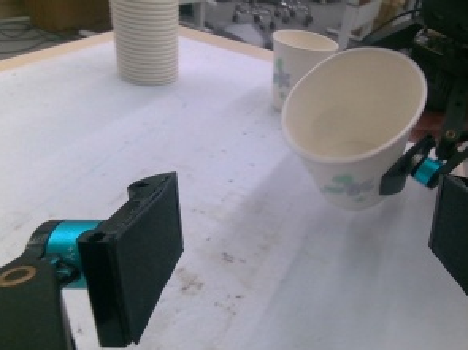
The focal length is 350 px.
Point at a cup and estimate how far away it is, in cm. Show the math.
Pixel: (351, 111)
Opposite edges: (317, 184), (381, 47)
Apparent span = sqrt((381 - 317)^2 + (184 - 47)^2) = 151 px
Actual span ≈ 9.6 cm
Distance = focal length * actual span / apparent span = 350 * 9.6 / 151 = 22.3 cm
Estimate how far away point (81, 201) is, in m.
0.25
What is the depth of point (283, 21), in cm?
317.9
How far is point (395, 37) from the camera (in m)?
0.24
